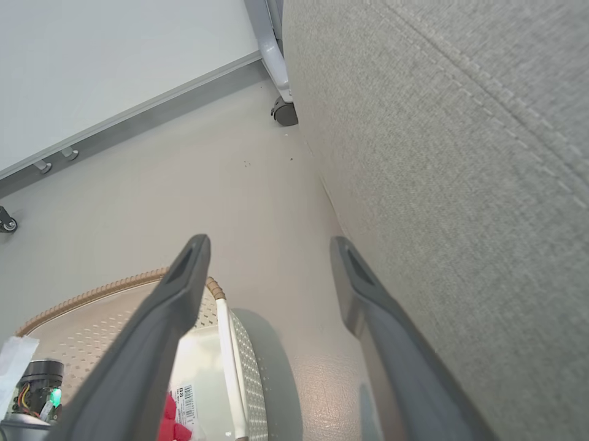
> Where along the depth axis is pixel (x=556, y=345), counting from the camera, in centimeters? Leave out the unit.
10.1
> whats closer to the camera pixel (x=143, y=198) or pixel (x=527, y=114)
pixel (x=527, y=114)
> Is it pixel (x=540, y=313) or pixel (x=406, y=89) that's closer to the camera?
pixel (x=540, y=313)
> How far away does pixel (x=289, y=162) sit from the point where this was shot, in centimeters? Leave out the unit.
56.5
